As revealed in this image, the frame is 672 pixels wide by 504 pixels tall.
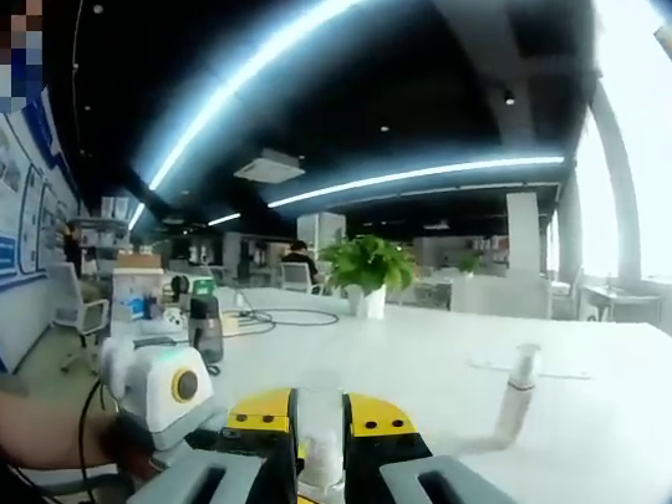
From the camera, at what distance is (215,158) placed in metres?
3.617

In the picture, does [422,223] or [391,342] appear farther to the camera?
[422,223]

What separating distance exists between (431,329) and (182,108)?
3244mm

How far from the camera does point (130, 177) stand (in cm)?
361.7

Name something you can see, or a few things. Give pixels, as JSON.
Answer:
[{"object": "clear cover", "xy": [317, 421]}]

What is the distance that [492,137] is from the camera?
106.15 inches

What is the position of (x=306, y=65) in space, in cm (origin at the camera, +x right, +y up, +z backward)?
(-25.8, 176.1, -202.3)

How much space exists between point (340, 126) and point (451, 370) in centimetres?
308.1

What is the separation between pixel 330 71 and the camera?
209.9cm

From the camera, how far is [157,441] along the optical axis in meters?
0.113

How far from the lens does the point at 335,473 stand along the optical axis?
118 millimetres

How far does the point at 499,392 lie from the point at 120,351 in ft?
1.644

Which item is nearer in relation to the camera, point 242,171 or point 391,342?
point 391,342

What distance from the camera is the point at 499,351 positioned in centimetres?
52.4

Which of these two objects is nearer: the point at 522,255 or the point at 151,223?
the point at 522,255

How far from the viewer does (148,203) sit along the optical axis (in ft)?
14.890

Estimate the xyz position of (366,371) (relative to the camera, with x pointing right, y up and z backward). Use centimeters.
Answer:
(6.0, -23.0, -47.2)

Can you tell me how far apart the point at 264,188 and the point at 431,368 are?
4.581 m
